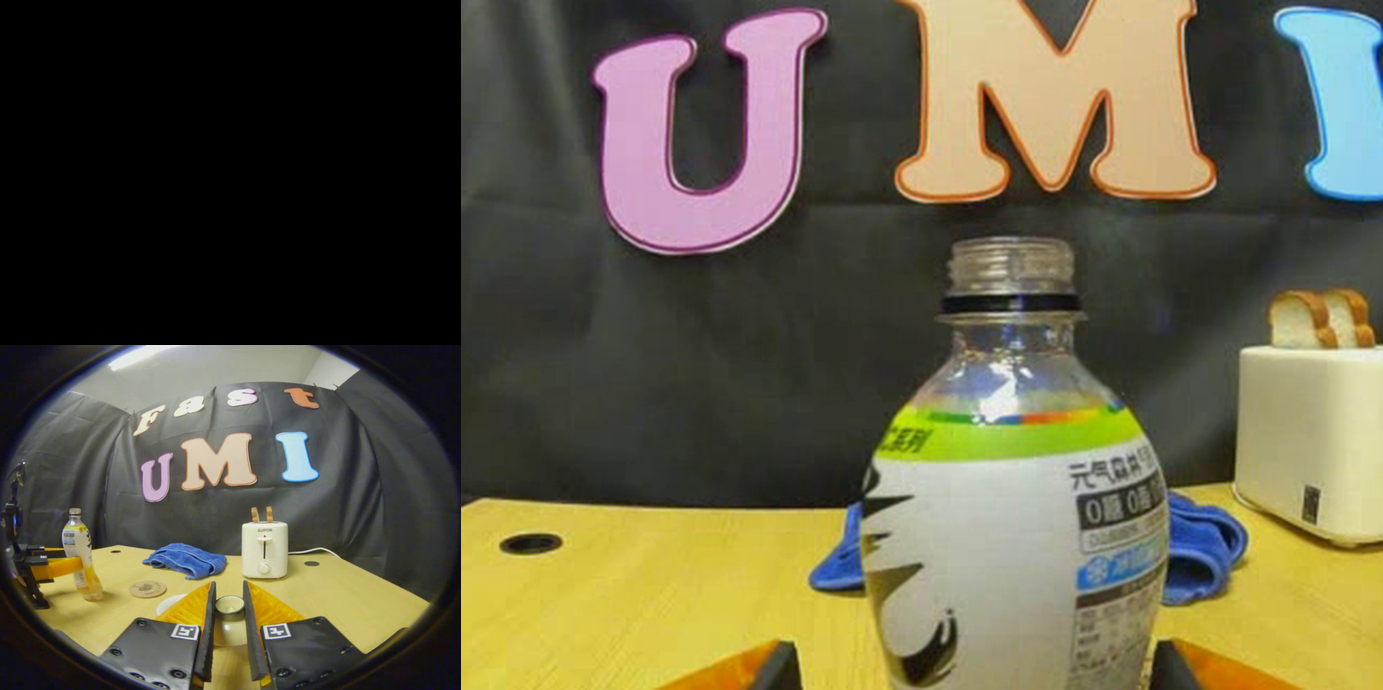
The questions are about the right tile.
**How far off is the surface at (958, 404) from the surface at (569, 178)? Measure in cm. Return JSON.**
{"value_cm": 77.1}

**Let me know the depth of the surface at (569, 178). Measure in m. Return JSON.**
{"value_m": 0.721}

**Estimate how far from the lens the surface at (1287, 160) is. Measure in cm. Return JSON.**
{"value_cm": 71.1}

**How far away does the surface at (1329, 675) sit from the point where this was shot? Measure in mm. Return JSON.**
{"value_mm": 251}

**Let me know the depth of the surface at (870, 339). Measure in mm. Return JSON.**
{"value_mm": 728}

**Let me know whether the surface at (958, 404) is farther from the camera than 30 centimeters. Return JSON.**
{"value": false}

